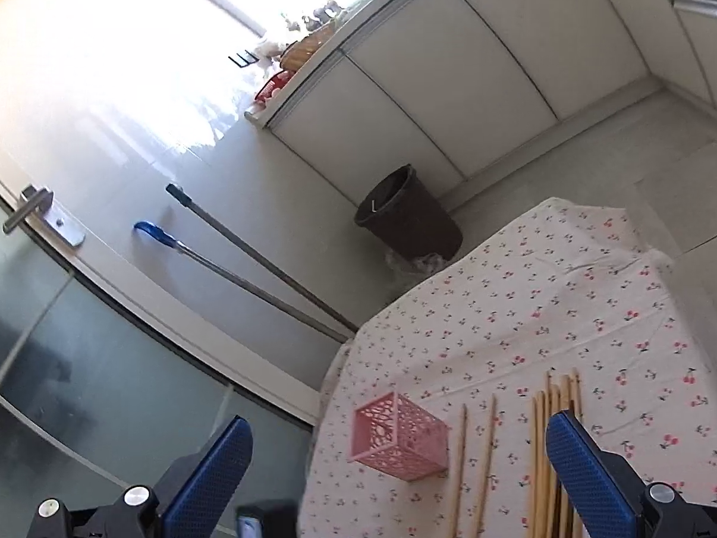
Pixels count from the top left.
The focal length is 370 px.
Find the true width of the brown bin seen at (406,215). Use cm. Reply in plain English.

The brown bin seen at (406,215) measures 22.0 centimeters across.

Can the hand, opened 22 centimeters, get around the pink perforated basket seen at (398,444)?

yep

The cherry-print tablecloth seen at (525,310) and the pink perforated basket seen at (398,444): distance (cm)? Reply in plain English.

The Euclidean distance from the cherry-print tablecloth seen at (525,310) to the pink perforated basket seen at (398,444) measures 24.0 centimeters.

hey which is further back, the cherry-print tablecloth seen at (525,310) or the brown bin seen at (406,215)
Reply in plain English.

Checking the cherry-print tablecloth seen at (525,310) against the brown bin seen at (406,215), the farther from the camera turns out to be the brown bin.

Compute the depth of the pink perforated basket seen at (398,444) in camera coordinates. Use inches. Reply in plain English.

From where the picture was taken, the pink perforated basket seen at (398,444) is about 14.4 inches away.

